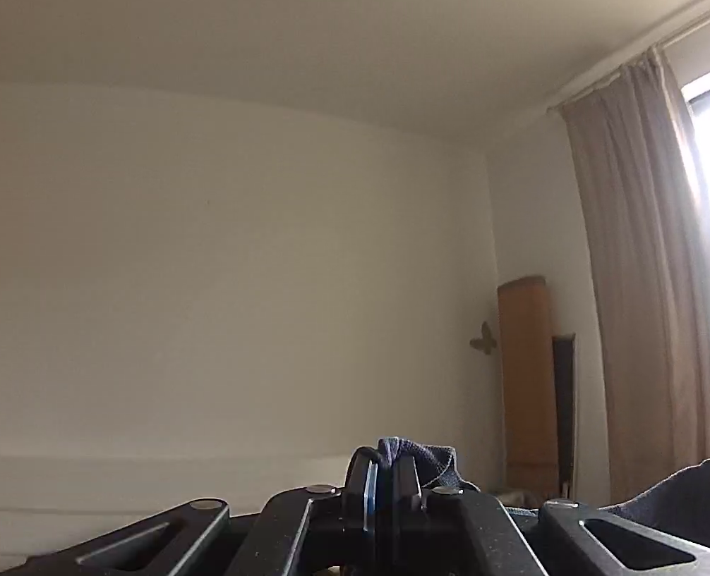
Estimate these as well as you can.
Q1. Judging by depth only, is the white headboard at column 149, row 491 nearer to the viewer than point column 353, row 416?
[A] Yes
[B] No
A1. A

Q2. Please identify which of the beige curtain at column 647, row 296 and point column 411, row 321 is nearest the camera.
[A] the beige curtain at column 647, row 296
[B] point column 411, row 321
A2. A

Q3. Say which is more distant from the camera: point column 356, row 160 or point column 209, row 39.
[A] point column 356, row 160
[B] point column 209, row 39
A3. A

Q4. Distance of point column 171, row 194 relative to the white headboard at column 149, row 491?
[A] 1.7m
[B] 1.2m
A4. B

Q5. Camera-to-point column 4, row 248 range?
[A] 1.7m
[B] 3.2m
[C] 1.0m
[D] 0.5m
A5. A

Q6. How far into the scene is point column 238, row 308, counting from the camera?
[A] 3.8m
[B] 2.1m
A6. B

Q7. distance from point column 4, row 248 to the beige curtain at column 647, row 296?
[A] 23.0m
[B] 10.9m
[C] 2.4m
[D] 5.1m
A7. C

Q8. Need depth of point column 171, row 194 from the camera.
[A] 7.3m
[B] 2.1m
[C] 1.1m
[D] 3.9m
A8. B

